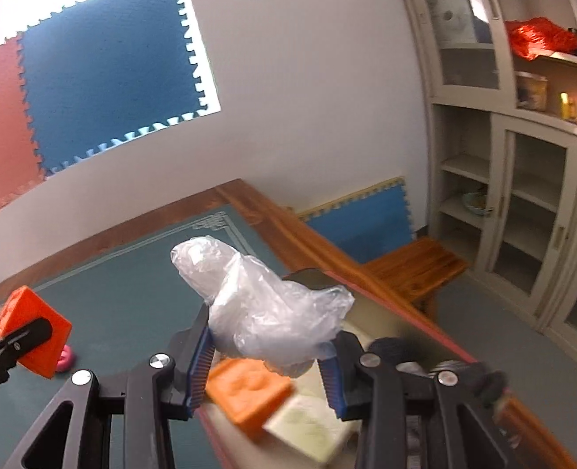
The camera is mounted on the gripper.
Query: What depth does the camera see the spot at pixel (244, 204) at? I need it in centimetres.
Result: 60.9 cm
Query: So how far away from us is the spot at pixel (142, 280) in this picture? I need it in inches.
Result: 16.0 in
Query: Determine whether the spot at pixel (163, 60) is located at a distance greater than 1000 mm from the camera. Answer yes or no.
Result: No
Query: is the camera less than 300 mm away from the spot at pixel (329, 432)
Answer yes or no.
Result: Yes
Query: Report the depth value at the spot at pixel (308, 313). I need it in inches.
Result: 3.6 in
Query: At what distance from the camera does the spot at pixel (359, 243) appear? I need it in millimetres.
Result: 1077 mm
